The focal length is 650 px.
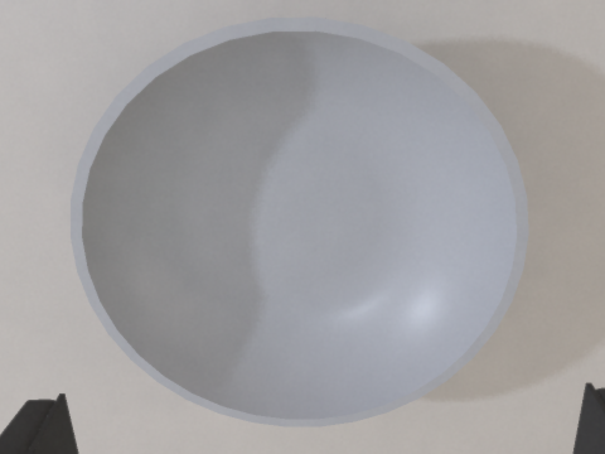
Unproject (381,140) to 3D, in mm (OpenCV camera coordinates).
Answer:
(22, -24, 181)

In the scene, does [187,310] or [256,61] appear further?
[187,310]

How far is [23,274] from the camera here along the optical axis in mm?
207

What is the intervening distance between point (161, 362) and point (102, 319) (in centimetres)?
2.2

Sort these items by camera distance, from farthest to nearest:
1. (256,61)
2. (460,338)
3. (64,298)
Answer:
(64,298) > (460,338) > (256,61)

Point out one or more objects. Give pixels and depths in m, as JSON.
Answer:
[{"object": "bowl", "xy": [299, 222], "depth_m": 0.193}]

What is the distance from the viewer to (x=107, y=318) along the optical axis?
17.9 centimetres

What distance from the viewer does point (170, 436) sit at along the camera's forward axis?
0.235 metres

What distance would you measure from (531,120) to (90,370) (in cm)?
16.3

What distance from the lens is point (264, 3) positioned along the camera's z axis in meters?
0.170

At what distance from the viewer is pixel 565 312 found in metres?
0.209

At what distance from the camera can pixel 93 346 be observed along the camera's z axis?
0.219m

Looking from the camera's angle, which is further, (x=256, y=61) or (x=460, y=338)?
(x=460, y=338)

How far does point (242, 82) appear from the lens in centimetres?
16.8

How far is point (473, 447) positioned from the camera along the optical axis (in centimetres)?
23.5

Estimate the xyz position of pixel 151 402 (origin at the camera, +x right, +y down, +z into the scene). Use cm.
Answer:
(-5.3, 6.2, 22.9)

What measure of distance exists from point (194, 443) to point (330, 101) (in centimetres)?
13.6

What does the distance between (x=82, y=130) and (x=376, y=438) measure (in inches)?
5.71
